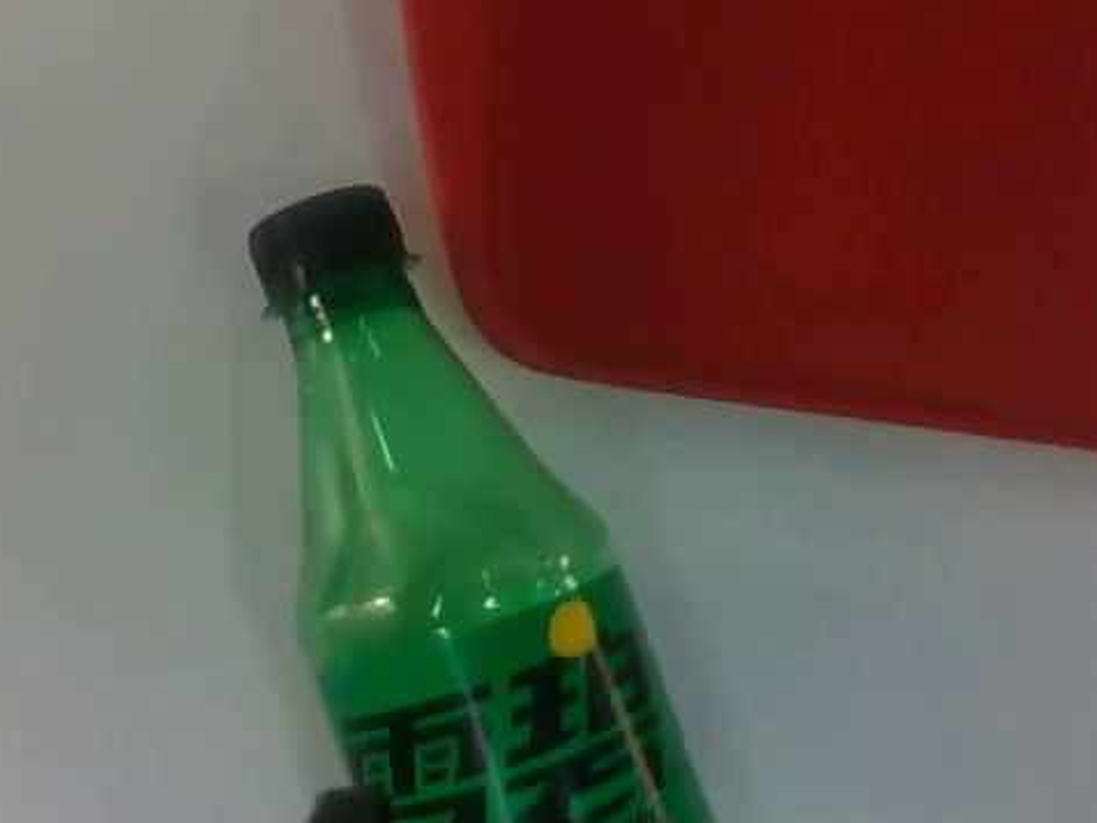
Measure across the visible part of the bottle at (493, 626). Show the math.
Physical span ≈ 5.8 cm
Opposite edges: (319, 685), (625, 583)
Apparent span = √((625 - 319)² + (685 - 583)²) = 323 px
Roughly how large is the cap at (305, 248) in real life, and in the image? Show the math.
Physical span ≈ 2.7 cm
Opposite edges: (257, 267), (394, 214)
Apparent span = √((394 - 257)² + (267 - 214)²) = 147 px
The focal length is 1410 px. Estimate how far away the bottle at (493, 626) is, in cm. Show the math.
Depth = focal length × physical span / apparent span = 1410 × 5.8 / 323 = 25.3 cm
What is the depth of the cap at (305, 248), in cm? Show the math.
Depth = focal length × physical span / apparent span = 1410 × 2.7 / 147 = 25.9 cm
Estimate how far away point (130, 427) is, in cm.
28.2
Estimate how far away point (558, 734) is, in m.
0.237
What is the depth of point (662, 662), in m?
0.307
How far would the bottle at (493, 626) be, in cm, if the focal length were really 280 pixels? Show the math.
Depth = focal length × physical span / apparent span = 280 × 5.8 / 323 = 5.0 cm
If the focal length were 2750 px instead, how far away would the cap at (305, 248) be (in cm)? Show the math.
Depth = focal length × physical span / apparent span = 2750 × 2.7 / 147 = 50.5 cm
